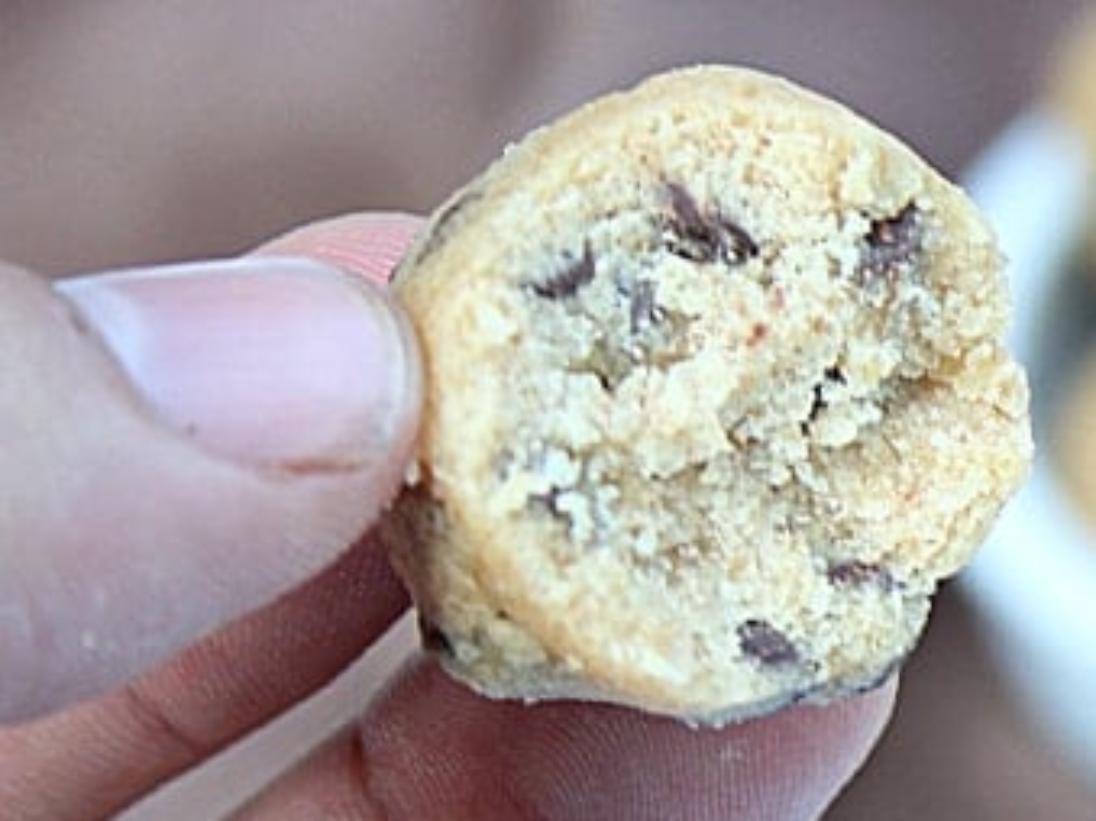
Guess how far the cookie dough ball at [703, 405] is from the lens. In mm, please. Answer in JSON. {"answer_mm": 163}
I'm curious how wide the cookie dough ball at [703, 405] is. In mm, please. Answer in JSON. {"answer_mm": 28}
